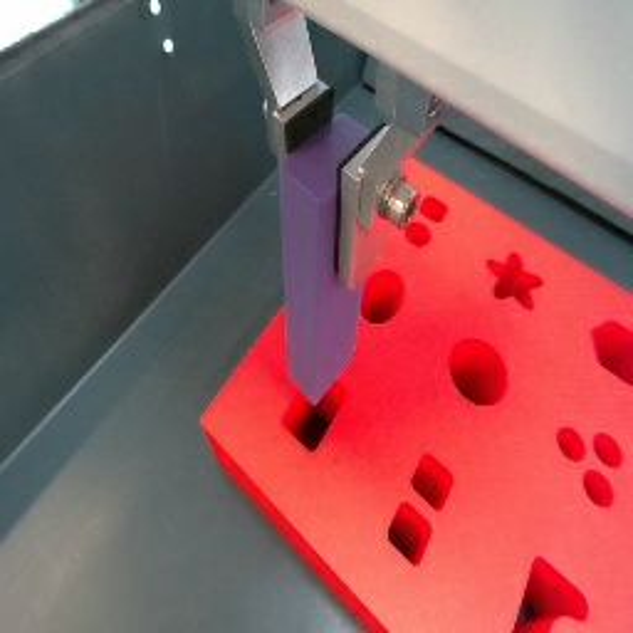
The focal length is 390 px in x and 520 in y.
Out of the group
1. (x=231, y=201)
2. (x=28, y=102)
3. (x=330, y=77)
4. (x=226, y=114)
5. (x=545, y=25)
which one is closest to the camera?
(x=545, y=25)

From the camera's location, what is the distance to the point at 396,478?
206mm

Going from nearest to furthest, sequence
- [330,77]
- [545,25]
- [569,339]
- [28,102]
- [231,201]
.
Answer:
1. [545,25]
2. [28,102]
3. [569,339]
4. [231,201]
5. [330,77]

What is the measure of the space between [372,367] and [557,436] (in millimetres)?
110

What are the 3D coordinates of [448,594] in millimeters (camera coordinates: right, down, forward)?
(66, 100, 182)

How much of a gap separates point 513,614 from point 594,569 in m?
0.047

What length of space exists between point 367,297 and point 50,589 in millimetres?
238

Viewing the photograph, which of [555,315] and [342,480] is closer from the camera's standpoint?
[342,480]

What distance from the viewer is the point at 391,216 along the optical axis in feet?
0.372

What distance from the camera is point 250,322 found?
1.001ft

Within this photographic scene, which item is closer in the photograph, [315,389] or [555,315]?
[315,389]

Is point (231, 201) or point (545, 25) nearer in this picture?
point (545, 25)

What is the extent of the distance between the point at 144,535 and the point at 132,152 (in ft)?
0.632

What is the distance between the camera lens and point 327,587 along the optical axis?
0.227 metres

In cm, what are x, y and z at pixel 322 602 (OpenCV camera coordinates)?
(0.8, 12.5, 22.4)

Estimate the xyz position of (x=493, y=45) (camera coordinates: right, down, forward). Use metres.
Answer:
(0.031, -0.034, 0.065)

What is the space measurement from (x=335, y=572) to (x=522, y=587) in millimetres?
91

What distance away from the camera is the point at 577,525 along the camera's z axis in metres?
0.196

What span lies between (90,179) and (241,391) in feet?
0.485

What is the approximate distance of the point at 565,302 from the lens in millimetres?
256

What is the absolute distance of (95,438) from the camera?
10.36 inches

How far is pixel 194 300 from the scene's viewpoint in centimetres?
31.4

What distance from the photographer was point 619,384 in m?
0.231
